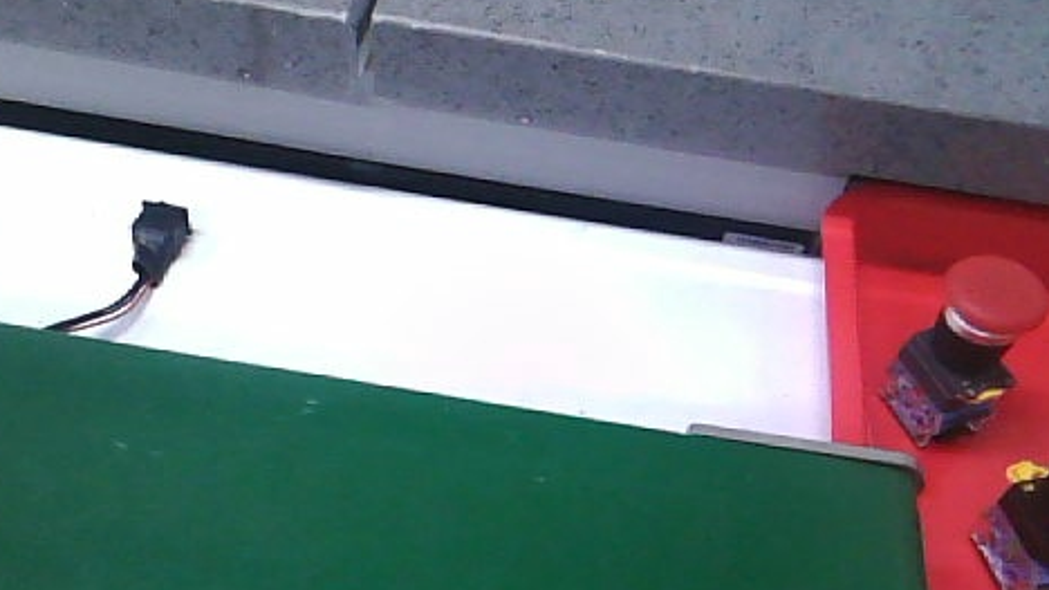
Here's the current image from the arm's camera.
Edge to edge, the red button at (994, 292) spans 3.7 centimeters.
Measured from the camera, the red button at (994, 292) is 40.9 centimeters away.
